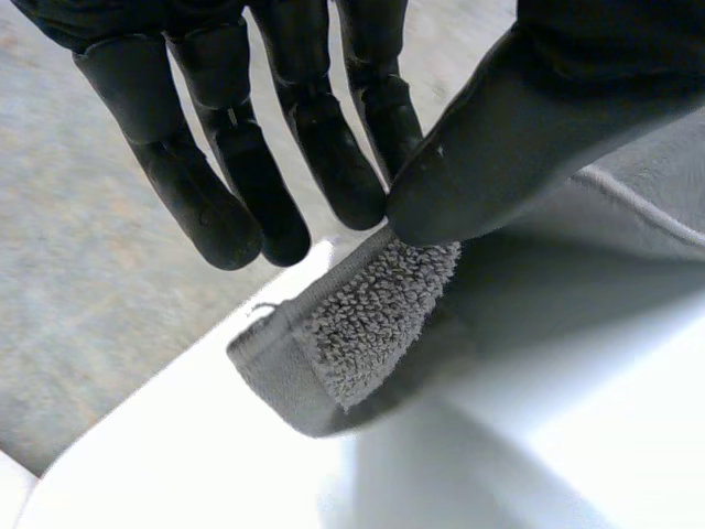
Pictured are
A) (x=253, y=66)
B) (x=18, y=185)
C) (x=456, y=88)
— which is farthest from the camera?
(x=456, y=88)

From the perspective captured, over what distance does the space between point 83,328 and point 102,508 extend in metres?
0.242

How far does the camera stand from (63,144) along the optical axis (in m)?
0.507

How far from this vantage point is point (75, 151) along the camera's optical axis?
1.681ft

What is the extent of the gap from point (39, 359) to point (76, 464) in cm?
13.5

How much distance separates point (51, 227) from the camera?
51.3 cm

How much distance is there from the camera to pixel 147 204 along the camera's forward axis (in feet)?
1.805

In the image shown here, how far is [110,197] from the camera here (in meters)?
0.533

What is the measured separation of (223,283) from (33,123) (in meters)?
0.286

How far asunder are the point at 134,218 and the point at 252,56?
0.865 feet

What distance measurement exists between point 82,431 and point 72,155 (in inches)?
13.71

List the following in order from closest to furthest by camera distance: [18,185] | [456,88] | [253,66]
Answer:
1. [18,185]
2. [253,66]
3. [456,88]

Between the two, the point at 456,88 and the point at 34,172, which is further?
the point at 456,88

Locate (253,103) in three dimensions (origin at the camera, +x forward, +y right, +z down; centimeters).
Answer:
(58.6, -13.5, -22.5)

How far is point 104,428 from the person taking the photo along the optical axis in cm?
54.6

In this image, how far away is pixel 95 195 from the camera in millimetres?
527

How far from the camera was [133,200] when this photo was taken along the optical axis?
1.784 ft

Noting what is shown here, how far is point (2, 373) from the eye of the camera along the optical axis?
0.514 m

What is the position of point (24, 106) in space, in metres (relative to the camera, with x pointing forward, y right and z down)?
(0.488, -0.374, -0.184)

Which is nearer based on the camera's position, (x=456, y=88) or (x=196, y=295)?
(x=196, y=295)

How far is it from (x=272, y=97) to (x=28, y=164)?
1.001 ft

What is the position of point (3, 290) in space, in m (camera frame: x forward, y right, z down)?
(0.503, -0.411, 0.026)
